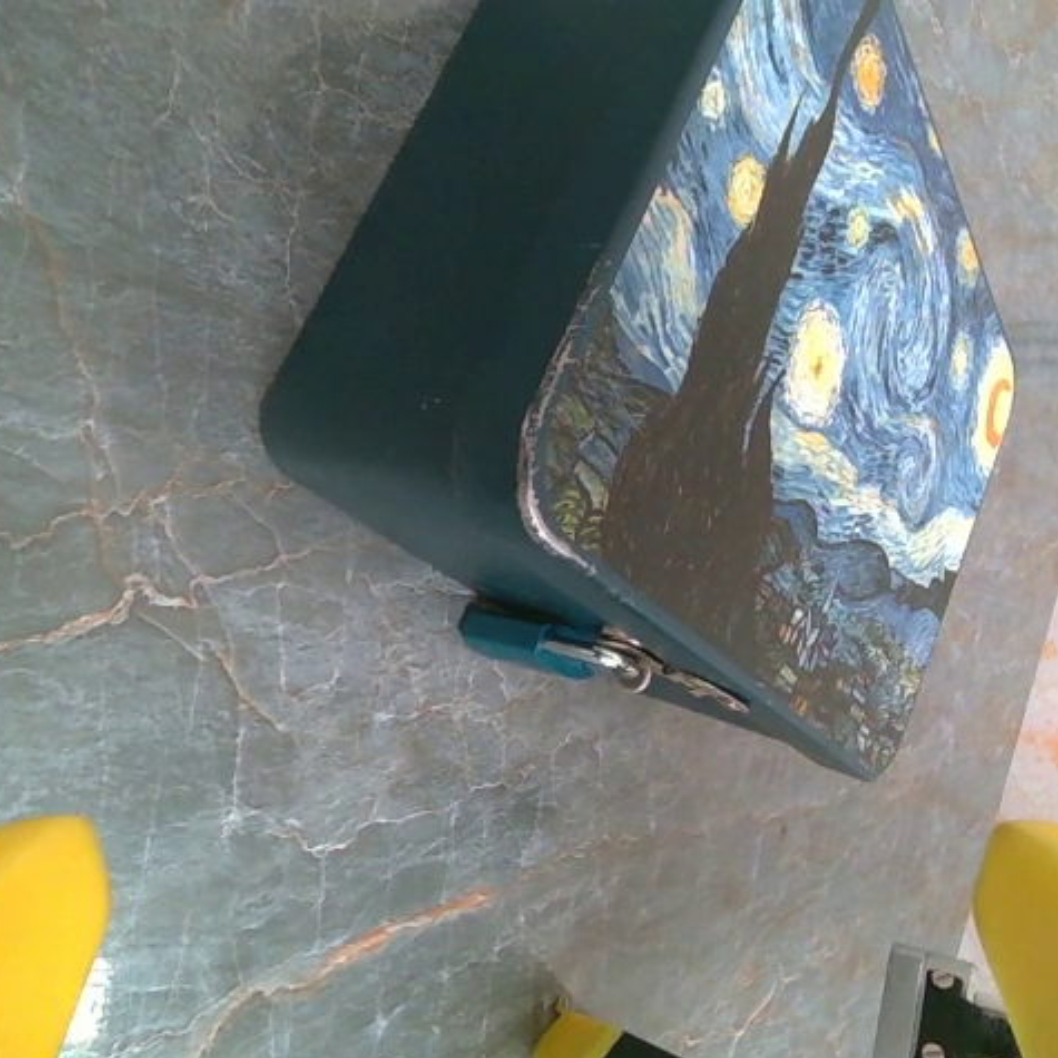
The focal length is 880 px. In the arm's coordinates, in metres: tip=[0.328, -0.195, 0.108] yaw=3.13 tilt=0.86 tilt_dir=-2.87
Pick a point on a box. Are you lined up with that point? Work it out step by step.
Box: at (471, 315)
Spot straight below the gripper: (140, 649)
Error right in the picture ≈ 0.034 m
Error up in the picture ≈ 0.057 m
Picture right, in the arm's axes = (cos(yaw), sin(yaw)) = (cos(3.13), sin(3.13)) = (-1.000, 0.012)
Picture up, in the arm's axes = (-sin(yaw), cos(yaw)) = (-0.012, -1.000)
Move = error right × picture right + error up × picture up = 0.034 × (-1.000, 0.012) + 0.057 × (-0.012, -1.000) = (-0.035, -0.057) m
Goal = tip + move = (0.328, -0.195) + (-0.035, -0.057) = (0.293, -0.252) m
Length of the move = √((-0.035)² + (-0.057)²) = 0.067 m
Lined up (within 0.02 m)? 0.067 ≥ 0.02, so no
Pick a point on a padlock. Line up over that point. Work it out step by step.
Padlock: at (540, 647)
Spot straight below the gripper: (140, 649)
Error right in the picture ≈ 0.077 m
Error up in the picture ≈ -0.015 m
Picture right, in the arm's axes = (cos(yaw), sin(yaw)) = (cos(3.13), sin(3.13)) = (-1.000, 0.012)
Picture up, in the arm's axes = (-sin(yaw), cos(yaw)) = (-0.012, -1.000)
Move = error right × picture right + error up × picture up = 0.077 × (-1.000, 0.012) + (-0.015) × (-0.012, -1.000) = (-0.077, 0.016) m
Goal = tip + move = (0.328, -0.195) + (-0.077, 0.016) = (0.251, -0.179) m
Length of the move = √((-0.077)² + 0.016²) = 0.079 m
Lined up before moving (within 0.02 m)? 0.079 ≥ 0.02, so no
